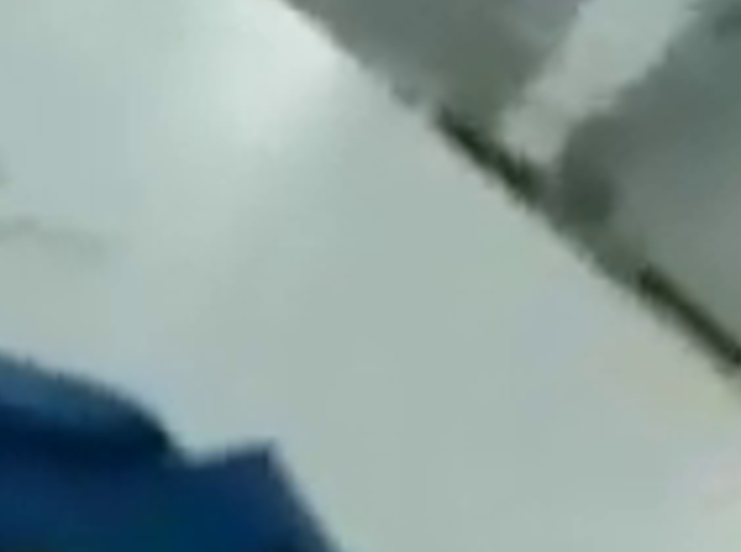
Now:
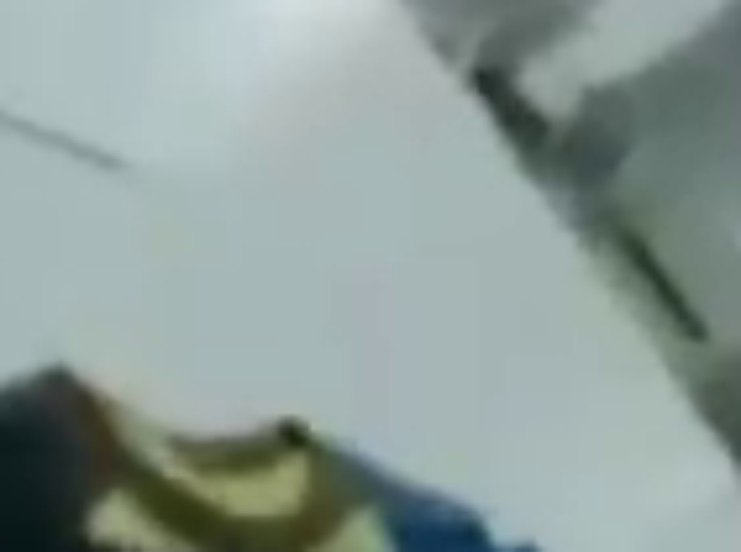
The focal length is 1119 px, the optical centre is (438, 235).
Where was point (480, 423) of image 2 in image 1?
[397, 500]
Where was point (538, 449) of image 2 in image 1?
[527, 526]
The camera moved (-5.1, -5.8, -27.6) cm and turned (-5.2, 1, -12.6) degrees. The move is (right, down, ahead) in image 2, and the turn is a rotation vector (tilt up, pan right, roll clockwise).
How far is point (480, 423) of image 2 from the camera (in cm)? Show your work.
Match in image 1: (397, 500)
Lens distortion: small
With the camera's turn undone = (397, 500) rotated by (5.2, -1, 12.6) degrees = (333, 379)
Shift in x = 333 - 480 = -147 px
Pixels from centre = 333 - 438 = -105 px
Depth = (focal length * move right - pixels from centre * move ahead) / shift = (1119 * (-5.1) - (-105) * (-27.6)) / (-147) = (-5706.9 - 2898) / (-147) = -8604.9 / (-147) = 58.5 cm
